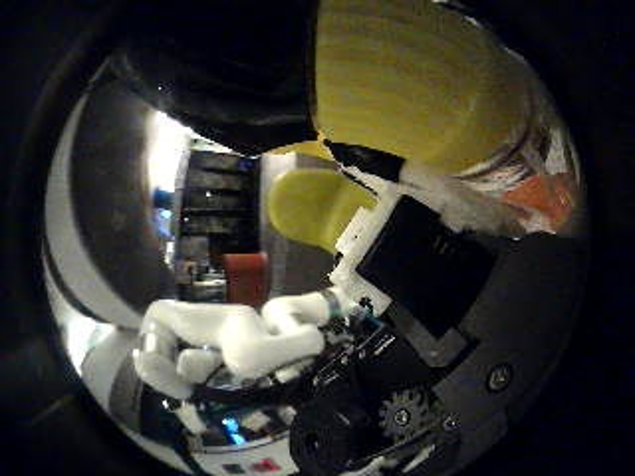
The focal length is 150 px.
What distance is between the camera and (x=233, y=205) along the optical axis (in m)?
3.088

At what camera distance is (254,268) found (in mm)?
2498

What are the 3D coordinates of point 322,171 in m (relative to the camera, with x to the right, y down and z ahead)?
(0.031, -0.331, 0.755)

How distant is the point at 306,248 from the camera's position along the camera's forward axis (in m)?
2.362

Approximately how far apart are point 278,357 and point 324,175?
769mm

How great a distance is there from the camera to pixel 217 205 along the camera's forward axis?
2.867 meters

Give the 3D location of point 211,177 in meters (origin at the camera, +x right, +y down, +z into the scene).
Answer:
(-2.247, -1.220, 2.681)

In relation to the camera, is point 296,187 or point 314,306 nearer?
point 314,306

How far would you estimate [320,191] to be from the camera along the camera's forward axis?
81.3cm

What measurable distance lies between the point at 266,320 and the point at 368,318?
356 mm

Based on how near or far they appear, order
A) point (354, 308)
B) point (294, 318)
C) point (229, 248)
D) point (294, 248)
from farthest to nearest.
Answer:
point (229, 248)
point (294, 248)
point (354, 308)
point (294, 318)

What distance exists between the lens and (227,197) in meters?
2.985

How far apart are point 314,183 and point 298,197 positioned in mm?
112

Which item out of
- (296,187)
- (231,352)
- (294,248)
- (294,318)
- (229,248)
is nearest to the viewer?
(231,352)

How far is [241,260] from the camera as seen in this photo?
2361mm

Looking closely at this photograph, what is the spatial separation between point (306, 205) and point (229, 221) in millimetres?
2968

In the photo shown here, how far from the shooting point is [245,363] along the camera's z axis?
16.5 cm

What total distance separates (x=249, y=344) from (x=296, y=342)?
0.278 ft

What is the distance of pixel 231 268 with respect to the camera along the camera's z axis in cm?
222.3

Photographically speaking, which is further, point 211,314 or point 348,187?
point 348,187

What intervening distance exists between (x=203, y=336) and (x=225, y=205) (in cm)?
342.8

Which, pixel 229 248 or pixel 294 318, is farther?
pixel 229 248

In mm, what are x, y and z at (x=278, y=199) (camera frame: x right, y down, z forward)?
(-197, -184, 764)
